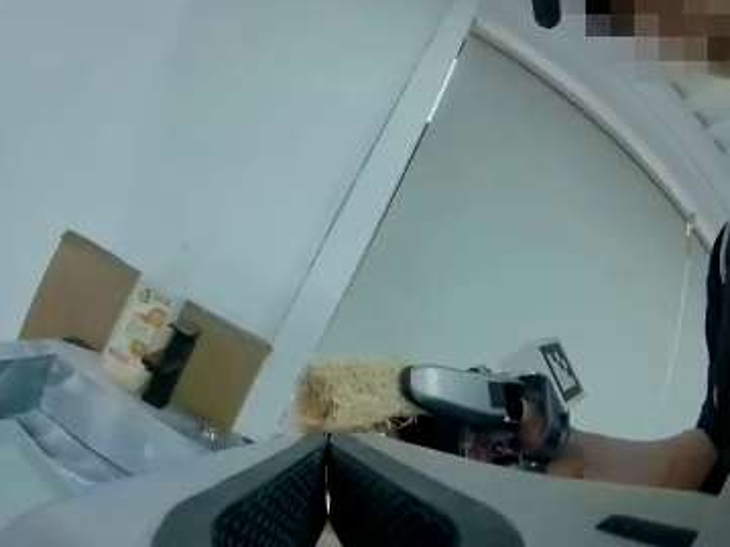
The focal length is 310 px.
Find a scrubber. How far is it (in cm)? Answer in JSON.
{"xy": [346, 393], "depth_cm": 17.1}
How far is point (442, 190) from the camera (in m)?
1.026
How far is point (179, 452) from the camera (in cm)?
47.4
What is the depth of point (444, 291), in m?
0.986
